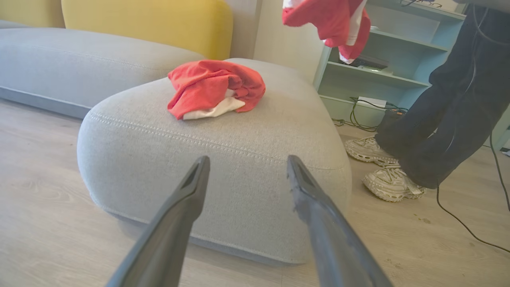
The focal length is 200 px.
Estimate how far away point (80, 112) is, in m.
0.87
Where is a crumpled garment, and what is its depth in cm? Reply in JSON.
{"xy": [210, 85], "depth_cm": 35.2}
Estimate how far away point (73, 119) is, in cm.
93.5
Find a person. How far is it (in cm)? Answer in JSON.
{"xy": [438, 119], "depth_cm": 74.4}
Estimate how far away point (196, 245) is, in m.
0.52
